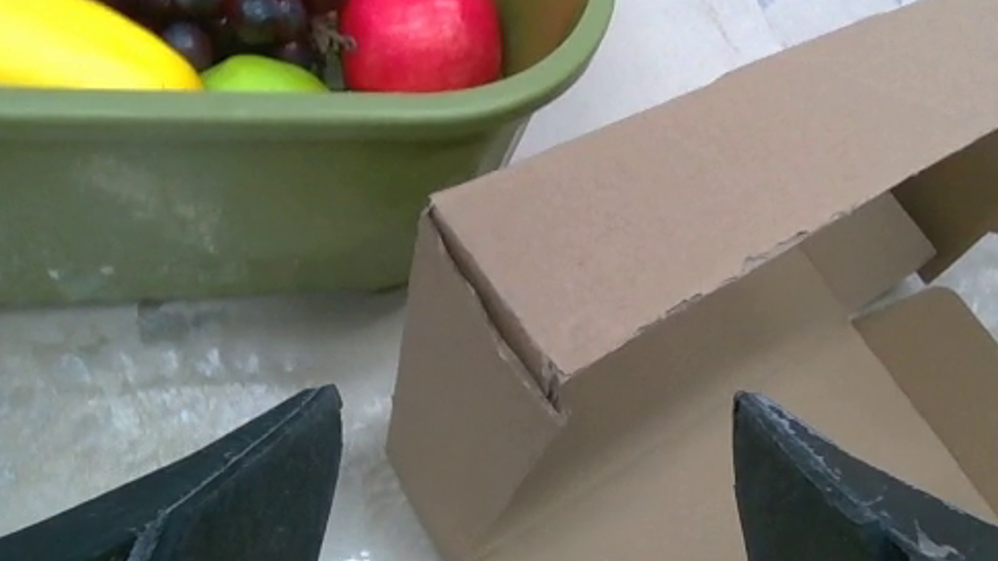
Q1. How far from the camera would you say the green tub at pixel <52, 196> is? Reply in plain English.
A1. Somewhere near 23.2 centimetres.

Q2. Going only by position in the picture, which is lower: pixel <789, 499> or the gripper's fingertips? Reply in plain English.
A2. In the picture, pixel <789, 499> appears lower than the gripper's fingertips.

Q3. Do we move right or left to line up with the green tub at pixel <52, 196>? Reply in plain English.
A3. Pretty sure it's left.

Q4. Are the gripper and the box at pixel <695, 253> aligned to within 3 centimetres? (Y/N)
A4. N.

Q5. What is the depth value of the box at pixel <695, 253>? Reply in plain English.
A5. I'd say 20.6 centimetres.

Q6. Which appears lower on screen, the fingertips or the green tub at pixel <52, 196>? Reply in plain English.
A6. The fingertips are lower in the image.

